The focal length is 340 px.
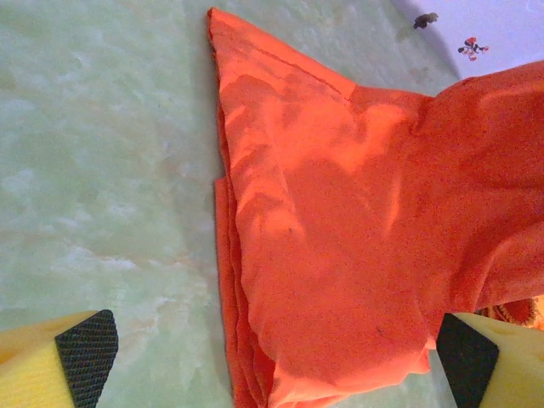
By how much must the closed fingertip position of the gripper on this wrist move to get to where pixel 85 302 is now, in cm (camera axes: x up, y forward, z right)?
(-2.1, 7.6, -9.7)

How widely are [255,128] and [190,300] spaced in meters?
0.132

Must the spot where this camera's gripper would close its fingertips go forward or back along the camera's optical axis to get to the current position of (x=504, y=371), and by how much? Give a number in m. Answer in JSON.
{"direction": "back", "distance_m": 0.023}

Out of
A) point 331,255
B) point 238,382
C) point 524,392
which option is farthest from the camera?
point 331,255

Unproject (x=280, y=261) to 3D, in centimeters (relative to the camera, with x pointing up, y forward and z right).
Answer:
(-4.1, 23.5, 0.6)

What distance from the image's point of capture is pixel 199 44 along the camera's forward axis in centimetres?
26.4

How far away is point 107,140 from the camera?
19.8 cm

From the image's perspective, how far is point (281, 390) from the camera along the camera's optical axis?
18.9 centimetres

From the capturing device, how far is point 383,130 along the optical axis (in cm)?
38.3

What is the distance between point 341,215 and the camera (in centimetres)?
31.6

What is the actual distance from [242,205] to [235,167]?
0.094 ft

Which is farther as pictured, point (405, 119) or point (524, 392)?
point (405, 119)

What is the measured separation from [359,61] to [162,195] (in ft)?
1.147

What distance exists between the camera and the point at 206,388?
0.202 m

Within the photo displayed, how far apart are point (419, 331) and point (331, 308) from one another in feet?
0.329

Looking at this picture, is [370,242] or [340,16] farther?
[340,16]

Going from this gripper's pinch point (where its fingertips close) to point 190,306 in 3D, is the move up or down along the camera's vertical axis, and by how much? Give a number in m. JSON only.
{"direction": "down", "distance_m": 0.034}

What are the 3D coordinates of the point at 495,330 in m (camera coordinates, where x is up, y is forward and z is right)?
(-0.030, 0.078, 0.053)

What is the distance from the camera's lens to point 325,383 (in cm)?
20.2

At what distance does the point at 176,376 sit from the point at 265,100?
0.207m

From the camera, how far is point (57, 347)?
0.074 metres

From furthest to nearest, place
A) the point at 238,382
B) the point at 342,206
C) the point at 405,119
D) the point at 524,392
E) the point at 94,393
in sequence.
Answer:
the point at 405,119
the point at 342,206
the point at 238,382
the point at 94,393
the point at 524,392

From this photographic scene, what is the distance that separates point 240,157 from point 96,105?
0.097 metres

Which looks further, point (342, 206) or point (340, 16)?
point (340, 16)

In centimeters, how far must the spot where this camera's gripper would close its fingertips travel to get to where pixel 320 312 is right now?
15.3

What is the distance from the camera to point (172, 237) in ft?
0.691

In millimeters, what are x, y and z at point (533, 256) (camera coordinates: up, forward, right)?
(-48, 301, 238)
